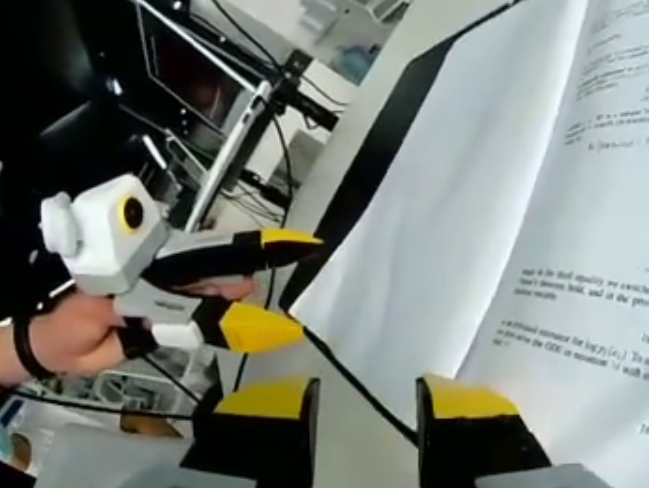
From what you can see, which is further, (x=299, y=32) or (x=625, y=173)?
(x=299, y=32)

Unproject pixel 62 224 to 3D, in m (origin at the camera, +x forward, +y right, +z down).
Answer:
(0.223, -0.175, -0.009)

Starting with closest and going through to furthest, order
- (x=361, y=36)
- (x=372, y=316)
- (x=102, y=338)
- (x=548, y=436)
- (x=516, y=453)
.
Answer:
(x=516, y=453), (x=548, y=436), (x=372, y=316), (x=102, y=338), (x=361, y=36)

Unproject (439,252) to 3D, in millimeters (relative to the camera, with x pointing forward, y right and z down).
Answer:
(196, 58, 5)

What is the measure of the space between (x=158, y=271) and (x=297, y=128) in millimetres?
1848

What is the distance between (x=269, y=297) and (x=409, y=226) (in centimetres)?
25.7

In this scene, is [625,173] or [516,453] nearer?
[516,453]

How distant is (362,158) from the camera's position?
406 mm

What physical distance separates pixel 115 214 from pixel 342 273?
0.551ft

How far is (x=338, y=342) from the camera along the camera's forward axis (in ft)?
0.811

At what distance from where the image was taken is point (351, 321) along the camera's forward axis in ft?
0.808

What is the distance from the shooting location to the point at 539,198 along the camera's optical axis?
14.5 cm

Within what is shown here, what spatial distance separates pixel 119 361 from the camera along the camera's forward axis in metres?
0.289

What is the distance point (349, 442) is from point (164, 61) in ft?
2.237

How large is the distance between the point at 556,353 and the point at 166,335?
0.216 meters

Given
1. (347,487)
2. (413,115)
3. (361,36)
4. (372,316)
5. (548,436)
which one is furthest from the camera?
(361,36)

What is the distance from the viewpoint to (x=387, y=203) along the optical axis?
293 millimetres

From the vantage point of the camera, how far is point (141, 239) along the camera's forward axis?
265 millimetres

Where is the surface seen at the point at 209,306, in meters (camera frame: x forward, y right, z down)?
(0.243, -0.073, 0.040)

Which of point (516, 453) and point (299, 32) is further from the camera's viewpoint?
point (299, 32)

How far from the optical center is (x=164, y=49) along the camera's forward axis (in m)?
0.570

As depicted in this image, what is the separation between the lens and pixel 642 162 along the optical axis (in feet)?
0.330
